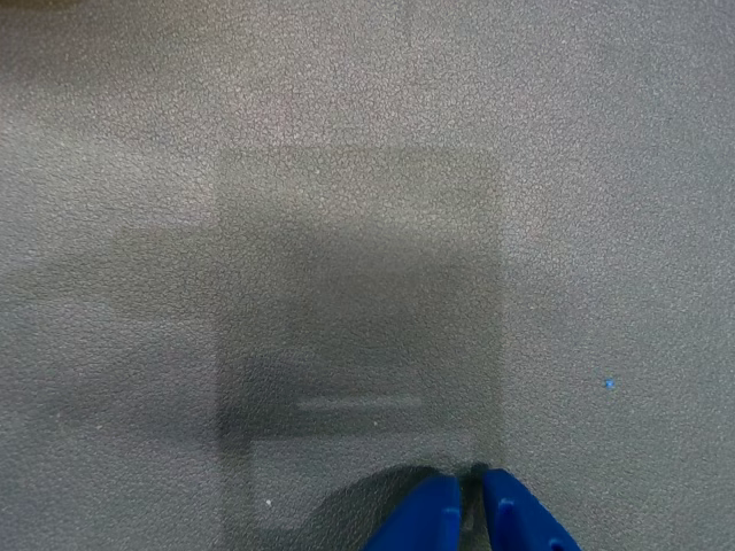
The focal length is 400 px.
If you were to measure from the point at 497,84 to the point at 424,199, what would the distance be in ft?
0.08

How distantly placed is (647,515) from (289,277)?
7.9cm

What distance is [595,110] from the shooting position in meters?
0.07

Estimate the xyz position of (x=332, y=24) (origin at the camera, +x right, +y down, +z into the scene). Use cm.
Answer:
(-0.6, -4.3, 6.7)

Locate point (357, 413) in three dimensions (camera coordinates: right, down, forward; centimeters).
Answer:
(-0.1, 2.3, 6.8)

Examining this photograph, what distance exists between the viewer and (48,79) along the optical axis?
6.4cm

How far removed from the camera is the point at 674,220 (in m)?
0.07

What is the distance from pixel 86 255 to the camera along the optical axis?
0.213 feet

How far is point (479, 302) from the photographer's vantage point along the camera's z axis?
0.228ft

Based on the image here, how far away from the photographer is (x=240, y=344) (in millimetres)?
67

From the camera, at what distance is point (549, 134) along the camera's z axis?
0.07 meters

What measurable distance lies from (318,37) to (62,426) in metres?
0.08

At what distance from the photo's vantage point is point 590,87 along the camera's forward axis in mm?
70

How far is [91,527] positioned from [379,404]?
5.2cm

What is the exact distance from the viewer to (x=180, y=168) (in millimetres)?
66

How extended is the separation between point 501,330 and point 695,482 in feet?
0.16

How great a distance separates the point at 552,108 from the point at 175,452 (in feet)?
0.29

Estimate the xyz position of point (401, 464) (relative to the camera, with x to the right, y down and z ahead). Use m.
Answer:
(0.006, 0.032, 0.069)
